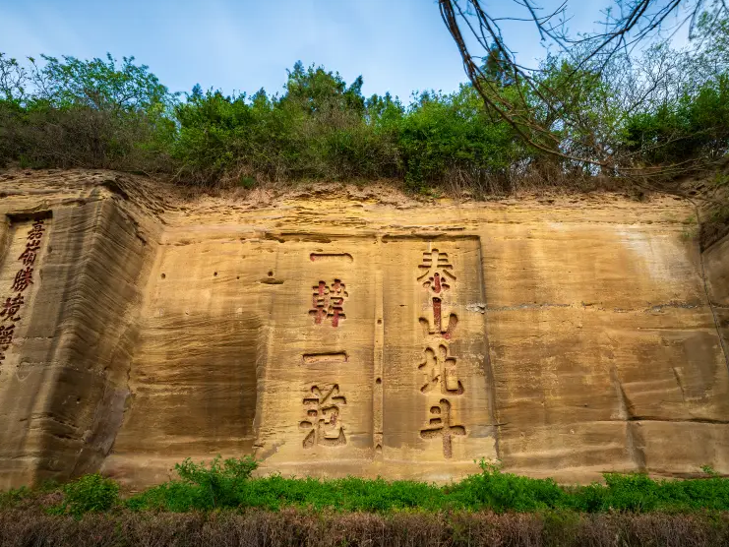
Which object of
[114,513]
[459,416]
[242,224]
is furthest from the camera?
[242,224]

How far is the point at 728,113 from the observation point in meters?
7.99

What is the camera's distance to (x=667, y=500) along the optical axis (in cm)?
522

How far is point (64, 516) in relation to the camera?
15.4 ft

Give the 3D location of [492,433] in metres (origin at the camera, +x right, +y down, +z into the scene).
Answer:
(1.57, 1.96, 6.49)

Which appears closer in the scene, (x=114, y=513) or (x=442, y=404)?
(x=114, y=513)

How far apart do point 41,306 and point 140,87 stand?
6494 mm

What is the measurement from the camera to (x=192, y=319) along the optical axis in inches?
292

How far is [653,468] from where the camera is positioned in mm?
6082

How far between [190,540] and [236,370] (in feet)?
9.77

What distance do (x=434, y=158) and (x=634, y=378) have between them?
14.5ft

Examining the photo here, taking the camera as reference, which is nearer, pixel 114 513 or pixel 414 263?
pixel 114 513

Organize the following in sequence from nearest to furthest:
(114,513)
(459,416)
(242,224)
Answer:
(114,513)
(459,416)
(242,224)

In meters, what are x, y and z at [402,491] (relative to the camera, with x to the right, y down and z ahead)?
(0.40, 2.24, 5.50)

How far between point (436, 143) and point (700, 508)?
20.1 feet

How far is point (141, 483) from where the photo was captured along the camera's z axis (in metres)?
6.47

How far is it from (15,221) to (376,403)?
555cm

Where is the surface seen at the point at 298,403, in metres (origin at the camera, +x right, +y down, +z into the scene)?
(-0.82, 1.64, 6.78)

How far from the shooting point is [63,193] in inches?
296

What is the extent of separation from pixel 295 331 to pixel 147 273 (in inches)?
95.0

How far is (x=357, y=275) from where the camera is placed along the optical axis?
767 cm

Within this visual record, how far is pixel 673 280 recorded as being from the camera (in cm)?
720

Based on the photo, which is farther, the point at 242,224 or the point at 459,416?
the point at 242,224
